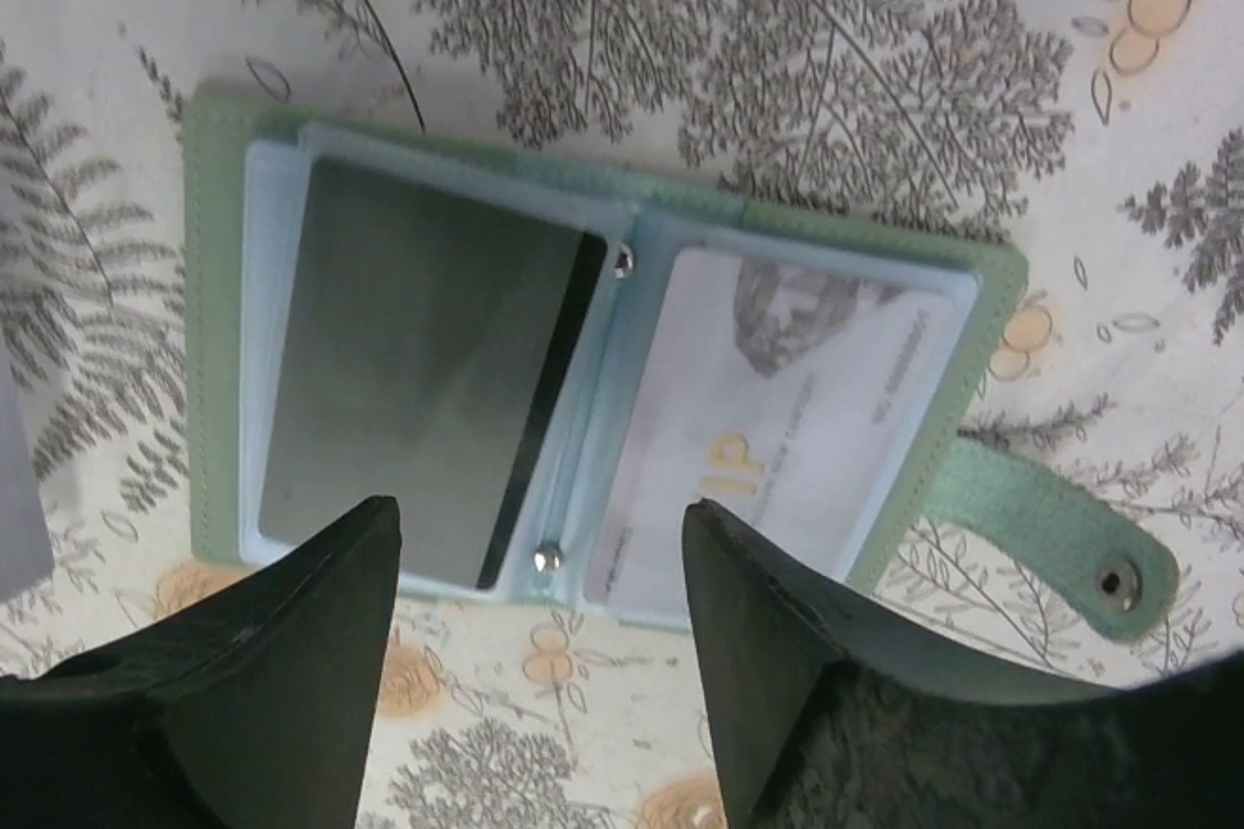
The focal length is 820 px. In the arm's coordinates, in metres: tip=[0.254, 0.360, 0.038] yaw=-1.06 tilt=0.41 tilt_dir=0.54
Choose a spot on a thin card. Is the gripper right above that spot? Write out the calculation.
Thin card: at (799, 352)
Where the gripper would land: (541, 460)
Error right in the picture ≈ 0.050 m
Error up in the picture ≈ 0.024 m
Picture right, in the arm's axes = (cos(yaw), sin(yaw)) = (cos(-1.06), sin(-1.06)) = (0.489, -0.872)
Picture up, in the arm's axes = (-sin(yaw), cos(yaw)) = (0.872, 0.489)
Move = error right × picture right + error up × picture up = 0.050 × (0.489, -0.872) + 0.024 × (0.872, 0.489) = (0.045, -0.032) m
New position = tip + move = (0.254, 0.360) + (0.045, -0.032) = (0.299, 0.328) m
Distance to move = √(0.045² + (-0.032)²) = 0.055 m
Lined up (within 0.02 m)? 0.055 ≥ 0.02, so no
